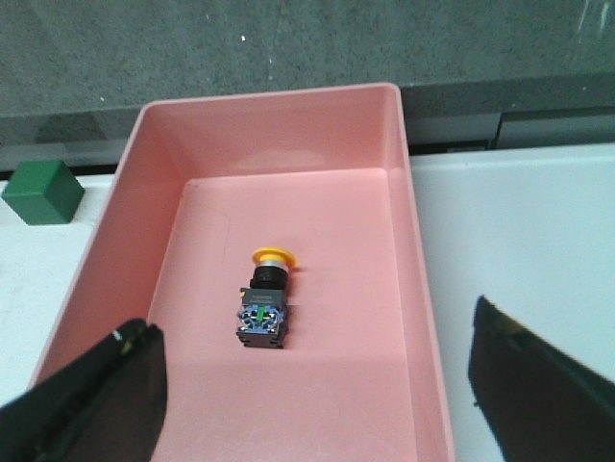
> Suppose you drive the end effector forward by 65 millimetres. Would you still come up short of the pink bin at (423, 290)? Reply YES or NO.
YES
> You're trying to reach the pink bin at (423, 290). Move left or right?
right
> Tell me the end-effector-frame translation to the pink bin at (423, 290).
68 millimetres right, 71 millimetres down and 159 millimetres forward
